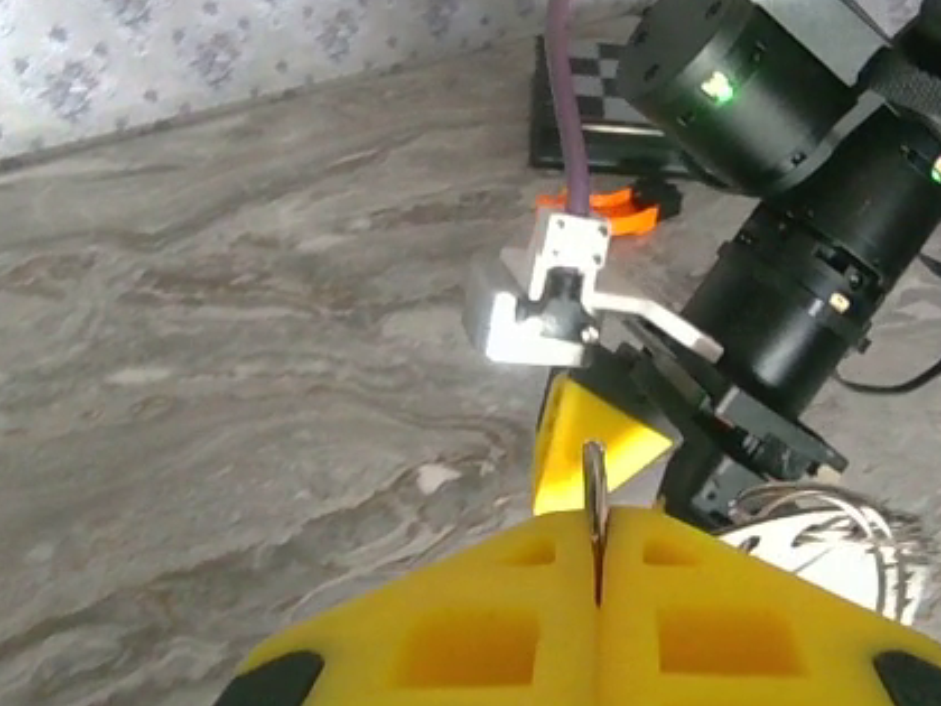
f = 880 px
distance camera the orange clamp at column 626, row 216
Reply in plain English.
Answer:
The orange clamp at column 626, row 216 has a depth from the camera of 0.64 meters.
